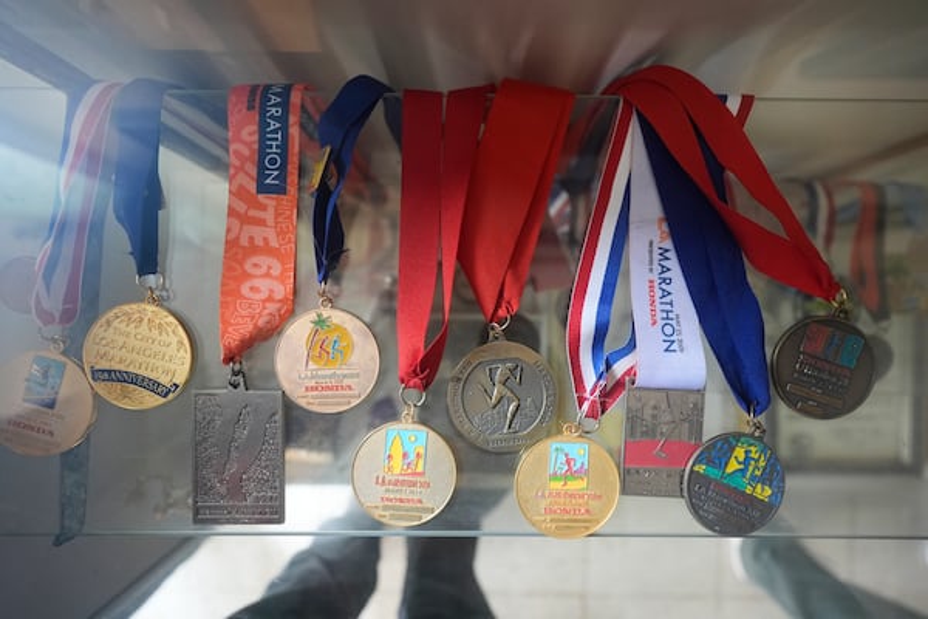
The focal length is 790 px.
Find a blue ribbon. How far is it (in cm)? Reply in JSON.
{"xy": [713, 273], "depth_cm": 50.2}
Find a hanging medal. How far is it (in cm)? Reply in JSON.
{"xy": [724, 318], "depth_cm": 50.1}
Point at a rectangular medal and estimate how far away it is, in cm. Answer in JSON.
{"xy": [238, 457], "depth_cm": 50.1}
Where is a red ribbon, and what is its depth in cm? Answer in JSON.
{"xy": [430, 217], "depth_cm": 49.6}
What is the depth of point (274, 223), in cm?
49.8
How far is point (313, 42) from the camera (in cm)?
48.5
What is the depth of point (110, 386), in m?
0.496
